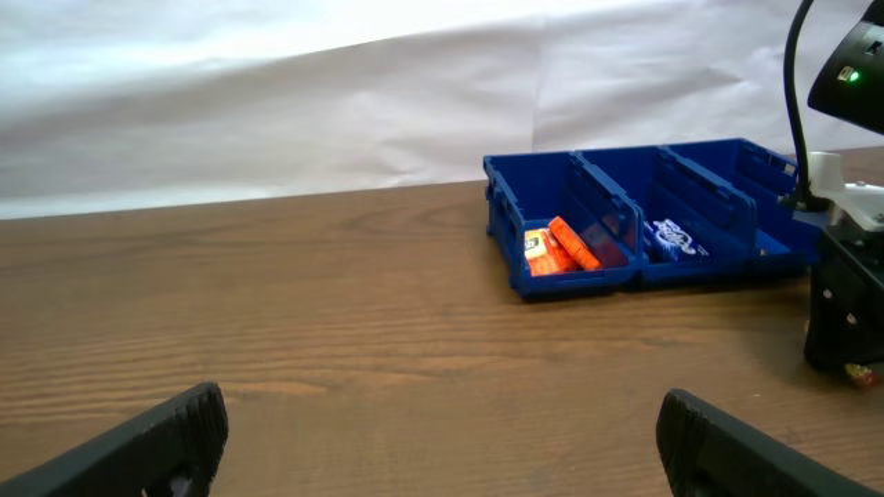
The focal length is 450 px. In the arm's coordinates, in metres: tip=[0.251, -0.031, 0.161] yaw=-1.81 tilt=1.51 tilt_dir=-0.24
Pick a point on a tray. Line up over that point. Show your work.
Tray: at (636, 207)
Where the gripper would land: below the image
Gap right in the image ≈ 0.146 m
Gap up in the image ≈ 0.273 m
Image right, in the arm's axes = (cos(yaw), sin(yaw)) = (cos(-1.81), sin(-1.81)) = (-0.237, -0.972)
Image up, in the arm's axes = (-sin(yaw), cos(yaw)) = (0.972, -0.237)
Move = gap right × image right + gap up × image up = 0.146 × (-0.237, -0.972) + 0.273 × (0.972, -0.237) = (0.231, -0.207) m
Goal = tip + move = (0.251, -0.031) + (0.231, -0.207) = (0.482, -0.238) m
Length of the move = √(0.231² + (-0.207)²) = 0.310 m
Lined up to begin with (within 0.02 m)? 0.310 ≥ 0.02, so no
